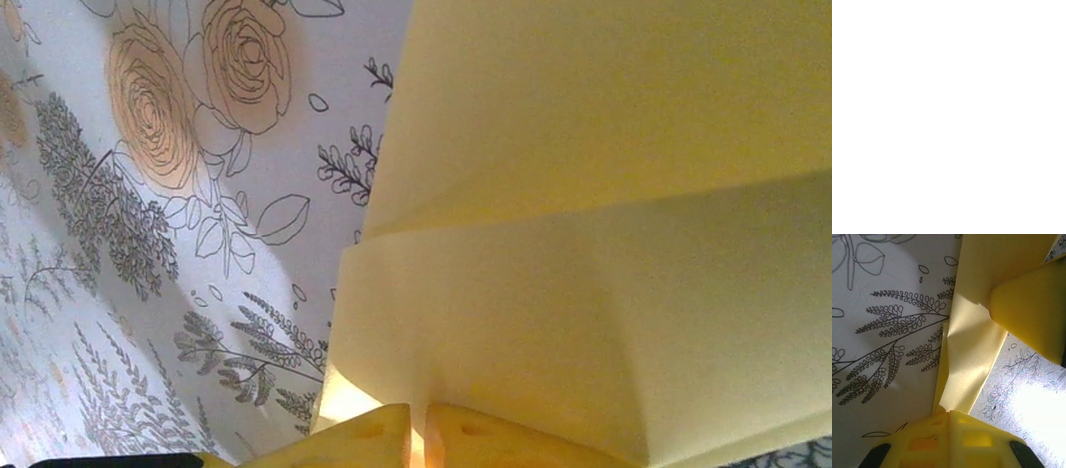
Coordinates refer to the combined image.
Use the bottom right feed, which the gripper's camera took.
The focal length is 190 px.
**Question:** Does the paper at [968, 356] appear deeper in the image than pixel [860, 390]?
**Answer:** yep

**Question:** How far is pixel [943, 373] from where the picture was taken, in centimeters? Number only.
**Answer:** 8.7

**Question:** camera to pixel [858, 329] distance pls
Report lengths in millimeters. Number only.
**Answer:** 63

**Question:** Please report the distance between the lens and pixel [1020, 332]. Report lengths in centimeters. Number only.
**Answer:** 7.6

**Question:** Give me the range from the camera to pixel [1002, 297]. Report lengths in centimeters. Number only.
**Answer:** 8.1

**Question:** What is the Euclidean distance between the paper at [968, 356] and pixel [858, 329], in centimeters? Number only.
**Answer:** 5.0

